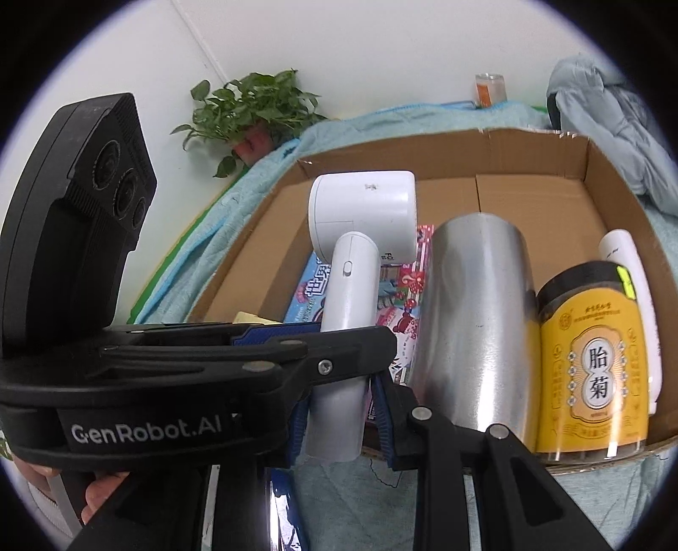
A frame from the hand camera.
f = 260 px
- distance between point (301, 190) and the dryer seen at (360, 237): 23.7 centimetres
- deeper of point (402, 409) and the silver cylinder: The silver cylinder
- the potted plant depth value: 56.1 centimetres
